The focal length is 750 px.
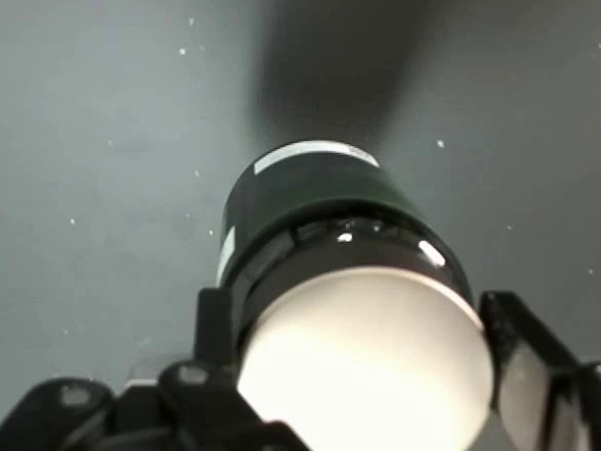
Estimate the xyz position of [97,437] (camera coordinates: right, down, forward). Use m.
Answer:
(-0.030, 0.031, 0.108)

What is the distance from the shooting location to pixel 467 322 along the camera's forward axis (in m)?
0.161

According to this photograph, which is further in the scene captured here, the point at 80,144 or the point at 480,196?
the point at 480,196

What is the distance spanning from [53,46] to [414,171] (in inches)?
6.70

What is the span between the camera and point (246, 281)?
17.7 cm

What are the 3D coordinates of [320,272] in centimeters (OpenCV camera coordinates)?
(0.4, 1.0, 15.9)

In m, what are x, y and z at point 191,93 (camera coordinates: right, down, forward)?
(-0.048, -0.058, 0.328)

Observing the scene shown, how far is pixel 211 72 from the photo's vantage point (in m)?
0.326

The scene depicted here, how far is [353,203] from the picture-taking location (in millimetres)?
188

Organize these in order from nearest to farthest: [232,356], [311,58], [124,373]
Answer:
[232,356] < [311,58] < [124,373]

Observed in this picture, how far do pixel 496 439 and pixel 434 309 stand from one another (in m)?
0.286

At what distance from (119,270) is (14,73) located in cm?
10.5

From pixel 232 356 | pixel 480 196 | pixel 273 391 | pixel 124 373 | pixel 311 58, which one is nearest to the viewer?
pixel 232 356

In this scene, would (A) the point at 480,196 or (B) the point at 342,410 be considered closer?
(B) the point at 342,410

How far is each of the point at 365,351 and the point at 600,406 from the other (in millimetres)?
53

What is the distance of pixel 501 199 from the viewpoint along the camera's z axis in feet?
1.182

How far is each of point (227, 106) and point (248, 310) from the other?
0.600ft

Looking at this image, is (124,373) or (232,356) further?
(124,373)

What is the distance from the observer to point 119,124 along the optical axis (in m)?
0.332

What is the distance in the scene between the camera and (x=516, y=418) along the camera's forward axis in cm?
14.8

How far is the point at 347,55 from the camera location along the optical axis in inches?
12.89

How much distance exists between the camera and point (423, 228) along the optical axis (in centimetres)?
18.9

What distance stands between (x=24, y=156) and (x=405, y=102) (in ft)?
0.568
